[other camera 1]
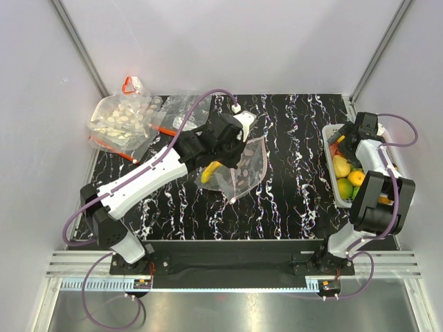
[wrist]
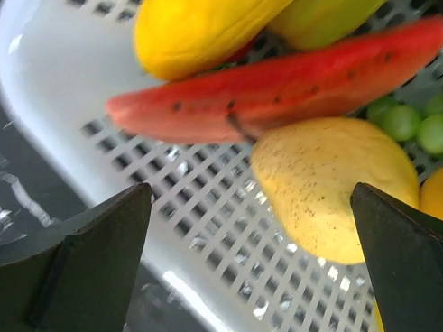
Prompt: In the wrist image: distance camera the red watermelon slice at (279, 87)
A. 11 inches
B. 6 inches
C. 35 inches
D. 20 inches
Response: B

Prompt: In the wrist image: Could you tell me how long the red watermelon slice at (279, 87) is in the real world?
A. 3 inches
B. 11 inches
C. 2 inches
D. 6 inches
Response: D

